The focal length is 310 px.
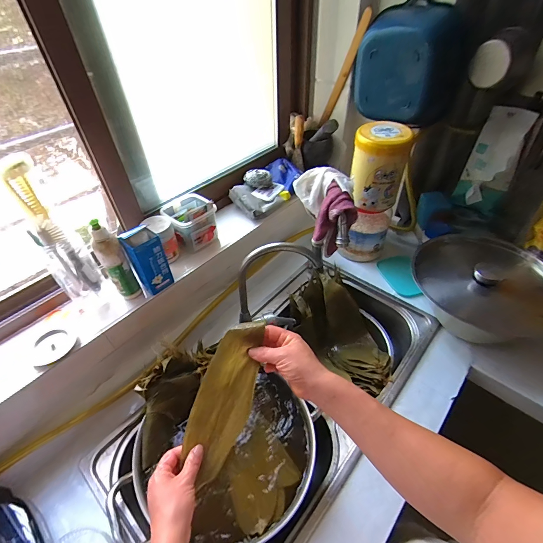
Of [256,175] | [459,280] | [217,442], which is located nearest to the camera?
[217,442]

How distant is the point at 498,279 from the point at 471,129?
0.387m

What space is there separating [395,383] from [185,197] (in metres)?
0.633

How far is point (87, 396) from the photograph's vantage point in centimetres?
62.1

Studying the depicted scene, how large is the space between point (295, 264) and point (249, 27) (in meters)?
0.633

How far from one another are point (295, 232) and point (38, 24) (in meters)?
0.674

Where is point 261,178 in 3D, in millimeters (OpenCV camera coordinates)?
(-26, -252, 851)

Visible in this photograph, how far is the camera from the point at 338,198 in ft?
1.979

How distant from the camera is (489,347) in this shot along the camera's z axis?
0.694 m

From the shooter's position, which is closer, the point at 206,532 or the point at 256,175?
the point at 206,532

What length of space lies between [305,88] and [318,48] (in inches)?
4.90

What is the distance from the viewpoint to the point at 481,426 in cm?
71.4

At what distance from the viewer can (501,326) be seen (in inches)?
27.28

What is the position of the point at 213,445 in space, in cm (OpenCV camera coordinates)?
(-8.8, 26.6, 47.8)

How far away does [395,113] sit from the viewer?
736 mm

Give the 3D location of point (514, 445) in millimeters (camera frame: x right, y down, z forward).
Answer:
(530, 379, 683)

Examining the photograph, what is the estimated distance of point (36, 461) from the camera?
0.580 m

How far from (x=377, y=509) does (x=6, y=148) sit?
0.846 m

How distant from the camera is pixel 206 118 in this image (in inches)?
38.65

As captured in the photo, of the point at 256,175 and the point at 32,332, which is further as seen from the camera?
the point at 256,175

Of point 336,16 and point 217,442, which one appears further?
point 336,16

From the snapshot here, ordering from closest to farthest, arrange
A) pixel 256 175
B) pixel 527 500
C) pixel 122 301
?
pixel 527 500
pixel 122 301
pixel 256 175

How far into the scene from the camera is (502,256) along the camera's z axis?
796 mm
